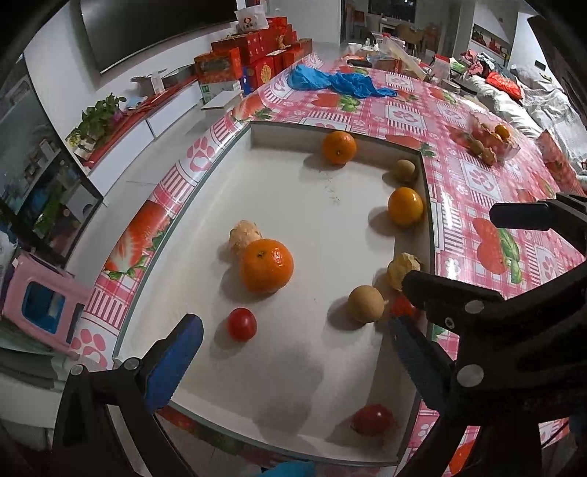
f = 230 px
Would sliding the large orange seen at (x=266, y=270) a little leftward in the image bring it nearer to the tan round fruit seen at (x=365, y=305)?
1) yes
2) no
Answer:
2
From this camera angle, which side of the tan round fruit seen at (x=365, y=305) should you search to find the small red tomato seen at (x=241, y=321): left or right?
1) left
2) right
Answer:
1
